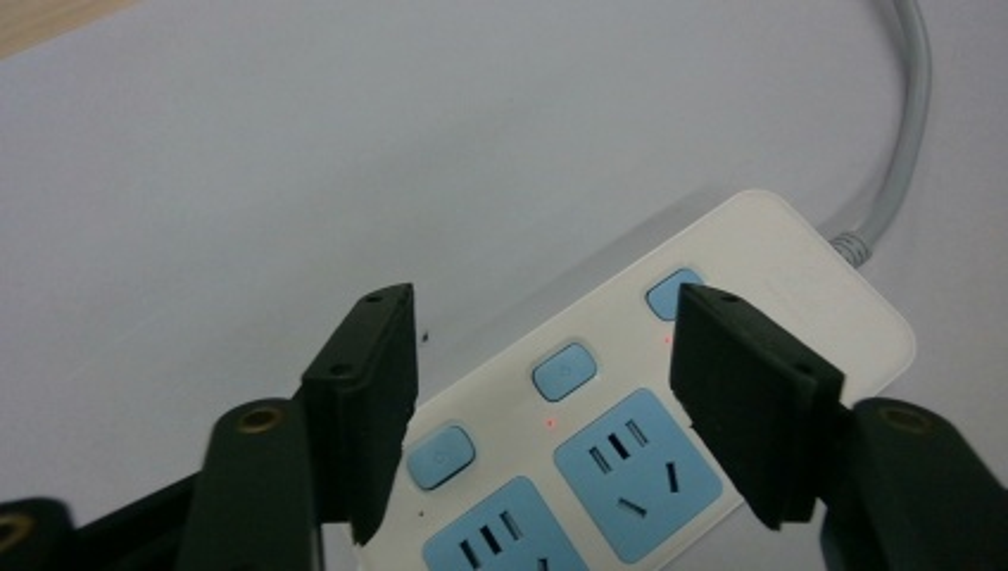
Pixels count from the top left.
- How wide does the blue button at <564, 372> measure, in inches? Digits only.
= 0.5
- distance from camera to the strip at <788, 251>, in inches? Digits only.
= 6.3
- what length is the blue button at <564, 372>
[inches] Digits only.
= 0.7
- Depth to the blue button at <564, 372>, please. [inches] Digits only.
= 5.9
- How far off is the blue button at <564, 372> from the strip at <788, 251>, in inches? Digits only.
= 3.2
